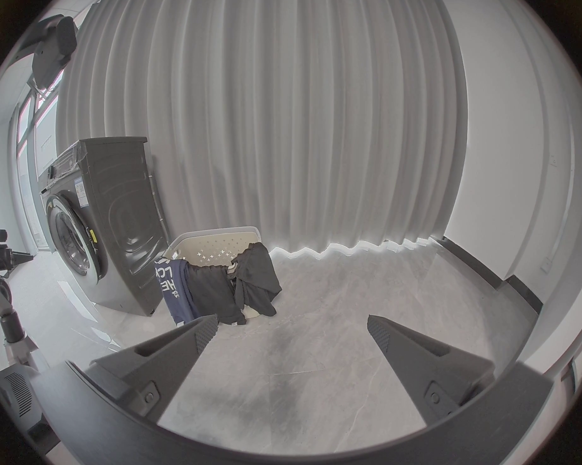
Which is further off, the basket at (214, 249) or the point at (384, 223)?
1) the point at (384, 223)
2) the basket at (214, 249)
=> 1
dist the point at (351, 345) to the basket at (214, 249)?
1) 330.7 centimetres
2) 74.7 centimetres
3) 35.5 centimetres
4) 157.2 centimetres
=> 2
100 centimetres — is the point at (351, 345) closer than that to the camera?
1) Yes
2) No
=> 1
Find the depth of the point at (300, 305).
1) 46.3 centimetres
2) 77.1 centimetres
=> 2
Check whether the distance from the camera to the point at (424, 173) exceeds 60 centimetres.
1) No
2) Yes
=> 2
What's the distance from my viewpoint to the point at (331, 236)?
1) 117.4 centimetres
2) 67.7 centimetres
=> 1
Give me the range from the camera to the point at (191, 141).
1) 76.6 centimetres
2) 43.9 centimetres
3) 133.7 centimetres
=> 1
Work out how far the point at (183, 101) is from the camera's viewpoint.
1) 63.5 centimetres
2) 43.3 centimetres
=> 1
